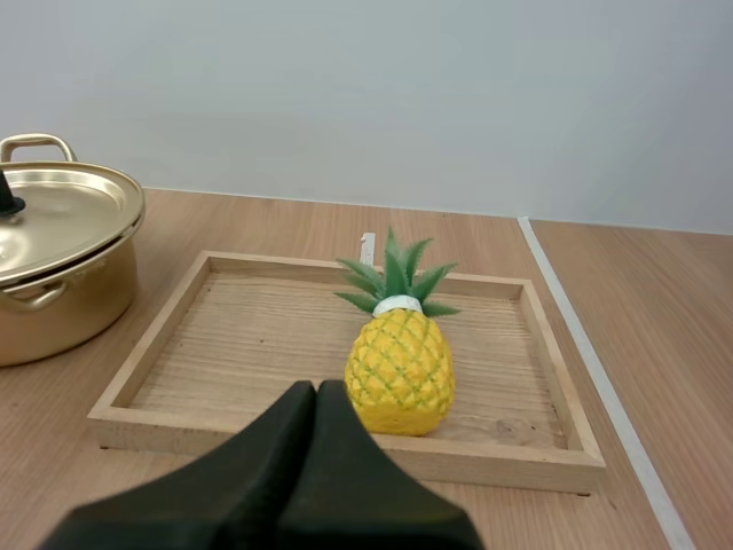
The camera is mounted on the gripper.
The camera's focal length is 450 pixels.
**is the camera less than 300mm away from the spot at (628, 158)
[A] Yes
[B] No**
B

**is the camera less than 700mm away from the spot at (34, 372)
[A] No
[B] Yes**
B

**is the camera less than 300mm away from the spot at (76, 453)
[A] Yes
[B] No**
A

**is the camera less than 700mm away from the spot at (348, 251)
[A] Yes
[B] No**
A

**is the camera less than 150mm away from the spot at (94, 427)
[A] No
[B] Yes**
A

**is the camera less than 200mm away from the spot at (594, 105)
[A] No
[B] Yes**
A

